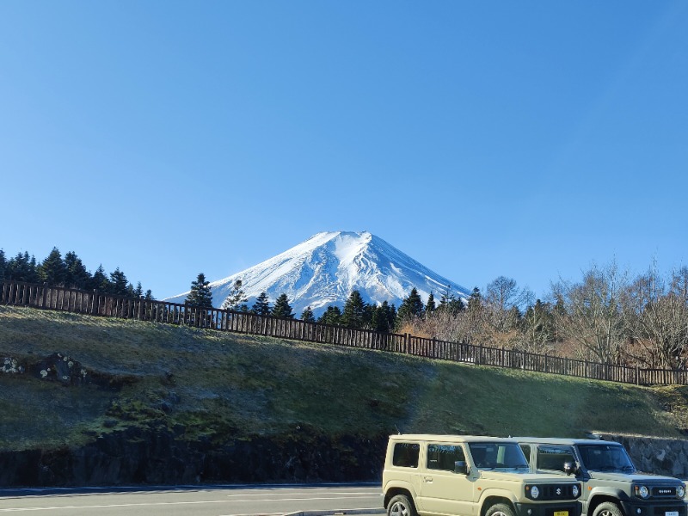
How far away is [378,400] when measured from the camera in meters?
30.8

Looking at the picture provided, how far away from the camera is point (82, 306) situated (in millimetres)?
29141

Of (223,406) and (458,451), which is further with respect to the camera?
(223,406)

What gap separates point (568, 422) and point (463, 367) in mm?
6397

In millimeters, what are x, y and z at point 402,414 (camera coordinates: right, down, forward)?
(2734, 7243, 30375)

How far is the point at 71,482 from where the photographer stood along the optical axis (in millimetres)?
20391

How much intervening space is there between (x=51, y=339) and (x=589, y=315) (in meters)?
49.3

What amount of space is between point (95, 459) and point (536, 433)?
21440mm

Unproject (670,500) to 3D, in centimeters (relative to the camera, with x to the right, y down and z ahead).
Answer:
(626, 466, 1255)

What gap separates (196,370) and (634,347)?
4786 centimetres

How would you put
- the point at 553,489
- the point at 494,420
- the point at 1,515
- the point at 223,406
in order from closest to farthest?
the point at 553,489 → the point at 1,515 → the point at 223,406 → the point at 494,420

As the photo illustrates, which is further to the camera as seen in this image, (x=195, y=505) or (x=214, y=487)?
(x=214, y=487)

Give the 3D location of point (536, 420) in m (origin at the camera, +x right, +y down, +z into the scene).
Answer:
(10.13, 8.59, 34.50)

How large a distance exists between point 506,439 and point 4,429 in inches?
644

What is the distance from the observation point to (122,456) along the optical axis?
2153cm

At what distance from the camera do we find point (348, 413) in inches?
1132

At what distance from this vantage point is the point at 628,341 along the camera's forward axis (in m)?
62.0

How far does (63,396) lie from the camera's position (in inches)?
926

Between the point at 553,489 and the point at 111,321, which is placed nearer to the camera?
the point at 553,489

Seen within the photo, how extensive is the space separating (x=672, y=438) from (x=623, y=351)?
2547cm

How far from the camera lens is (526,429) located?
33.1 meters

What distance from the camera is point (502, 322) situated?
75.2 meters

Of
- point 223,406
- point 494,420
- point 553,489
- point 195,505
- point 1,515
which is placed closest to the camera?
point 553,489
